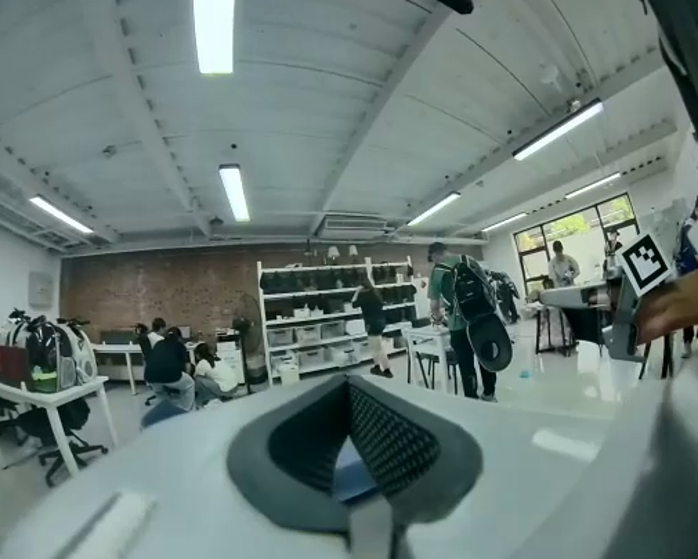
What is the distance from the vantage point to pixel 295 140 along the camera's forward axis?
1.871m

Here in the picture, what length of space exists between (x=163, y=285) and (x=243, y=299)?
1.546m

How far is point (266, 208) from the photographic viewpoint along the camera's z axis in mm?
3227

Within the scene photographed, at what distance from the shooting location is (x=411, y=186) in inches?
121.67

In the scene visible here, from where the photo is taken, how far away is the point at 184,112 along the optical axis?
1.178m

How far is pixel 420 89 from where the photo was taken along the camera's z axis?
136.3 cm

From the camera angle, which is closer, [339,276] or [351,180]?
[351,180]

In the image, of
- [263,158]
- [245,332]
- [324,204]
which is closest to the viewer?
[263,158]

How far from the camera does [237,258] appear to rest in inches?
140.60

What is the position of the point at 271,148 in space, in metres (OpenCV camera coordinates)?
(-0.833, -1.411, 1.924)

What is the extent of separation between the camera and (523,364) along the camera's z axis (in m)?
2.228

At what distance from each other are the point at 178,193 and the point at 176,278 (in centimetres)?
186.3

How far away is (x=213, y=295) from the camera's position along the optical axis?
3329mm

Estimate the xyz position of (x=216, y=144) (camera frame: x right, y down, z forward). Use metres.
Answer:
(-1.357, -1.377, 1.663)

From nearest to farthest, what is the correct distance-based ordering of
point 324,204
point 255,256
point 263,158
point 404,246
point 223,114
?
point 223,114
point 263,158
point 324,204
point 255,256
point 404,246

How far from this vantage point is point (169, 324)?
9.694 feet

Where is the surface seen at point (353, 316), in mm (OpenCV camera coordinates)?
(77, 678, 3794)

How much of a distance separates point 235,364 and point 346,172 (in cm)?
324.8

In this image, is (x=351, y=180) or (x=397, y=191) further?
(x=397, y=191)

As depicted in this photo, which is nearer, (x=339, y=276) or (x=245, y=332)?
(x=245, y=332)

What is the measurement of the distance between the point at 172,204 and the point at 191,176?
0.809m

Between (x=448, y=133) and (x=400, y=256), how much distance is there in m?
3.033

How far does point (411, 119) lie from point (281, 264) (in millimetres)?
3182
